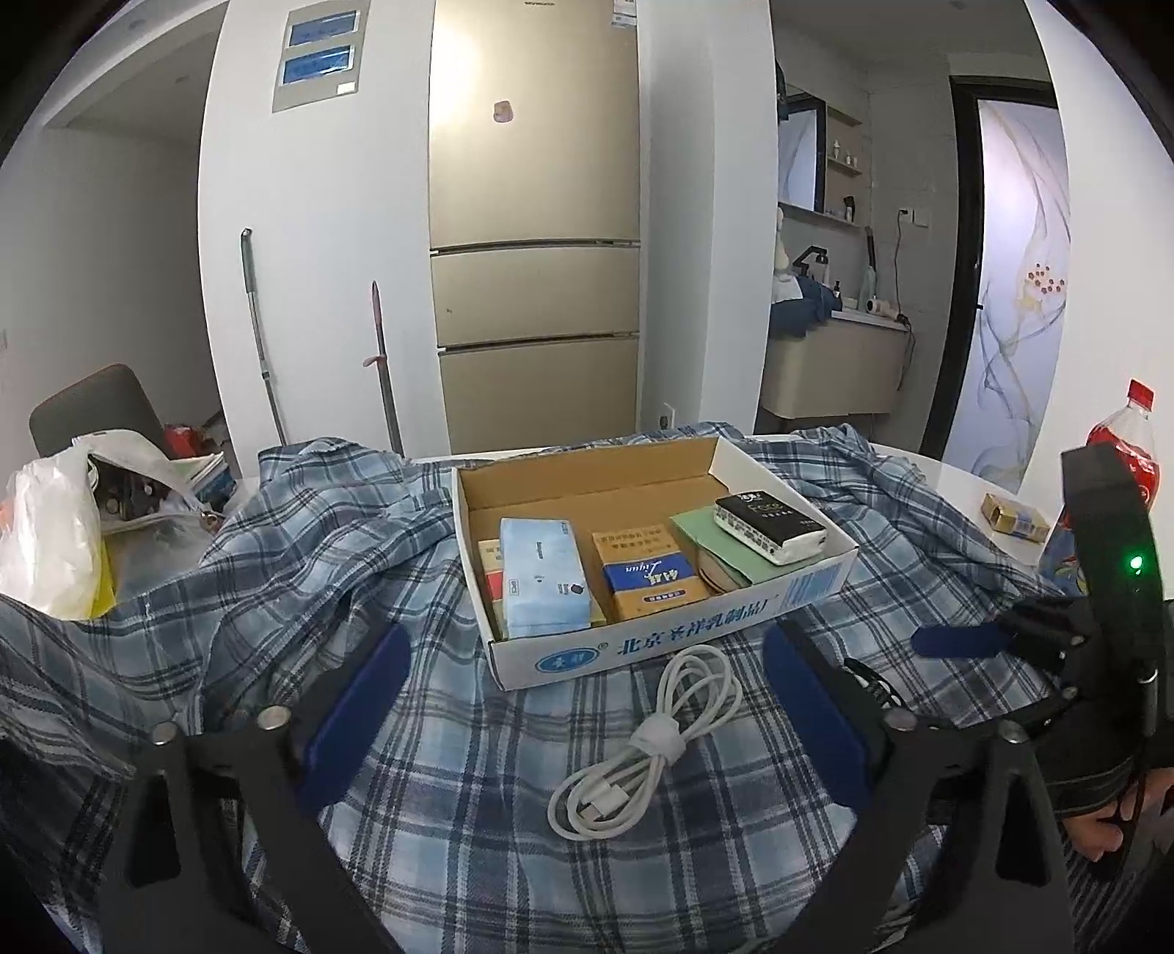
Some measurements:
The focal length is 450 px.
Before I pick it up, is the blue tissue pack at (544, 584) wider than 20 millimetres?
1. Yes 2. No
1
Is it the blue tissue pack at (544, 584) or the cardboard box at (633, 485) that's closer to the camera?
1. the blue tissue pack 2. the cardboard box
1
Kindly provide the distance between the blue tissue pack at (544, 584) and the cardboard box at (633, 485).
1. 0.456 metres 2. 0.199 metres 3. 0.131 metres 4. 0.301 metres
2
